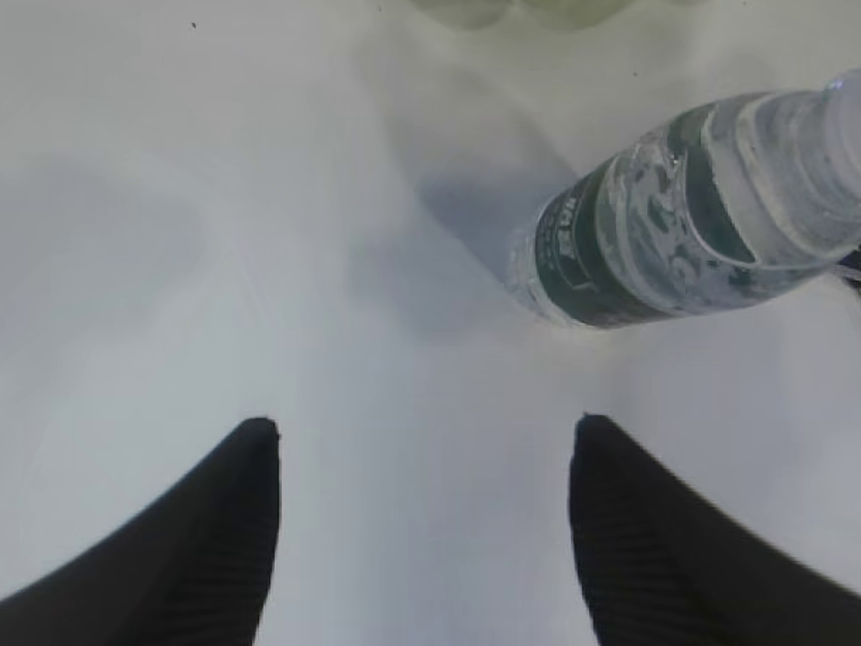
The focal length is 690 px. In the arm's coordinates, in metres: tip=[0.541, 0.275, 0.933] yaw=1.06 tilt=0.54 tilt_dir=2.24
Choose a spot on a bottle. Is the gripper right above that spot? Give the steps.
Bottle: at (735, 200)
Going straight down, the gripper lands at: (333, 412)
Gap right in the image ≈ 0.083 m
Gap up in the image ≈ 0.059 m
Image right, in the arm's axes = (cos(yaw), sin(yaw)) = (cos(1.06), sin(1.06)) = (0.489, 0.872)
Image up, in the arm's axes = (-sin(yaw), cos(yaw)) = (-0.872, 0.489)
Move = gap right × image right + gap up × image up = 0.083 × (0.489, 0.872) + 0.059 × (-0.872, 0.489) = (-0.011, 0.101) m
Target = tip + move = (0.541, 0.275) + (-0.011, 0.101) = (0.530, 0.376) m
Distance to move = √((-0.011)² + 0.101²) = 0.102 m
Lined up (within 0.02 m)? 0.102 ≥ 0.02, so no
